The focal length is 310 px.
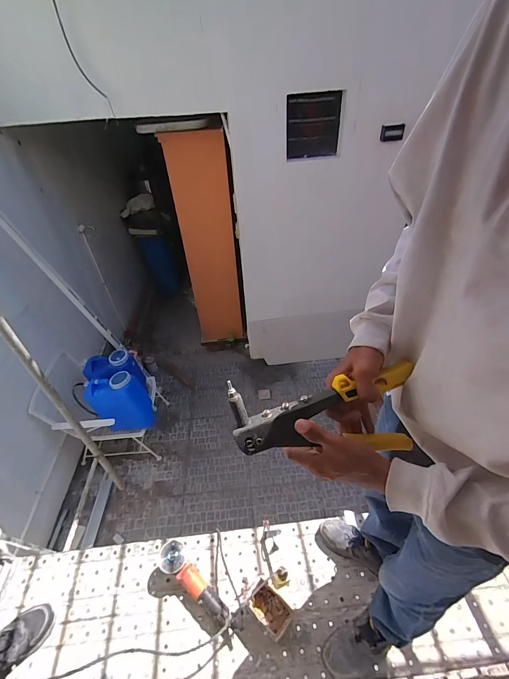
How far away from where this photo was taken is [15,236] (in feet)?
5.320

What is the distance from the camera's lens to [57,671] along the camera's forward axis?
90.0 cm

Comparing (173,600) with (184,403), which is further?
(184,403)

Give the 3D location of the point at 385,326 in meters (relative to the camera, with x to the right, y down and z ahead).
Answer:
(0.173, -0.017, 0.414)

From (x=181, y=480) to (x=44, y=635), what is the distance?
1.190 metres

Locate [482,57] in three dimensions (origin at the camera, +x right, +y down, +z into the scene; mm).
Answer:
(157, -194, 216)

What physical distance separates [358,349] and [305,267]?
2.101m

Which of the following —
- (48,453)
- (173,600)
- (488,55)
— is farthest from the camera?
(48,453)

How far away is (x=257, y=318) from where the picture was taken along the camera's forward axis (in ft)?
8.681

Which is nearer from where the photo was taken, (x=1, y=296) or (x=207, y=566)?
(x=207, y=566)

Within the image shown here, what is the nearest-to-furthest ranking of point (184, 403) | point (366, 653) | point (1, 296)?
1. point (366, 653)
2. point (1, 296)
3. point (184, 403)

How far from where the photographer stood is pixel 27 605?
1009mm

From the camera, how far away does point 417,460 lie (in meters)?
0.443

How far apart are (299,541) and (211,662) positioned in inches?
16.11

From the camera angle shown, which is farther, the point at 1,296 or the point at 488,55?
the point at 1,296

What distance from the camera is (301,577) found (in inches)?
40.63

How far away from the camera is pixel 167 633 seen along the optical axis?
0.947 m

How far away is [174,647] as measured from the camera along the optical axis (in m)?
0.923

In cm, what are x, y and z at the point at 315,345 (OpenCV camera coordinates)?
(55.6, 5.3, 282.8)

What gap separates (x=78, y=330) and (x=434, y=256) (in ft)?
8.147

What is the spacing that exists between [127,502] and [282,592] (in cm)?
139.7

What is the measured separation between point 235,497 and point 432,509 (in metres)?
1.929

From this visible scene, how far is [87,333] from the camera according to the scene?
7.840 feet
